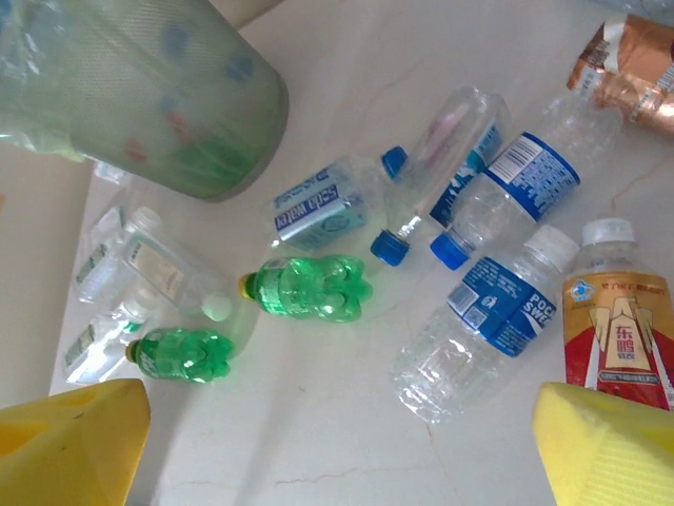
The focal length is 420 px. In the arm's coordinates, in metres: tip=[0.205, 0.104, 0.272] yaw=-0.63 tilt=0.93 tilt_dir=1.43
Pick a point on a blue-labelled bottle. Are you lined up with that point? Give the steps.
Blue-labelled bottle: pixel (495, 306)
Going straight down, the gripper lands at: (528, 394)
Error right in the image ≈ -0.003 m
Error up in the image ≈ 0.056 m
Image right, in the arm's axes = (cos(yaw), sin(yaw)) = (cos(-0.63), sin(-0.63)) = (0.808, -0.589)
Image up, in the arm's axes = (-sin(yaw), cos(yaw)) = (0.589, 0.808)
Move = error right * image right + error up * image up = -0.003 * (0.808, -0.589) + 0.056 * (0.589, 0.808) = (0.031, 0.047) m
Target = tip + move = (0.205, 0.104) + (0.031, 0.047) = (0.236, 0.151) m
Distance to move = sqrt(0.031^2 + 0.047^2) = 0.056 m
Lined up (within 0.02 m)? 0.056 >= 0.02, so no
